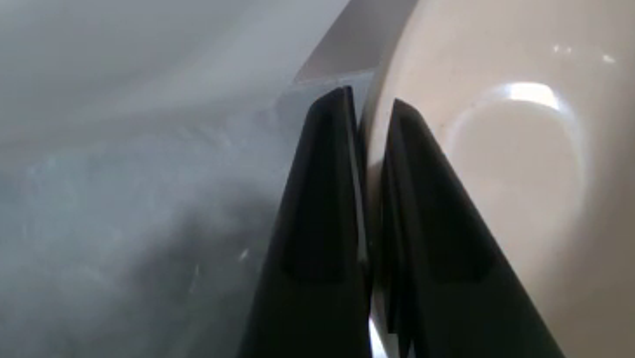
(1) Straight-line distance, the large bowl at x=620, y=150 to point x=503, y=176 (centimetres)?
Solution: It's about 3.9 cm.
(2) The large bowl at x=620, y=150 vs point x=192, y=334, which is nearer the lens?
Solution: That's the large bowl at x=620, y=150.
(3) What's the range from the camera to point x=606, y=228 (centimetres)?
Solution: Roughly 17.9 cm from the viewpoint.
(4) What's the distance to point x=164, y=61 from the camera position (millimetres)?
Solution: Somewhere near 391 mm.
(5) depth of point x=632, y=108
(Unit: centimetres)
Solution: That's 17.3 cm.
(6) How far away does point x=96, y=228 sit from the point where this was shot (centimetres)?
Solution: It's 70.7 cm away.
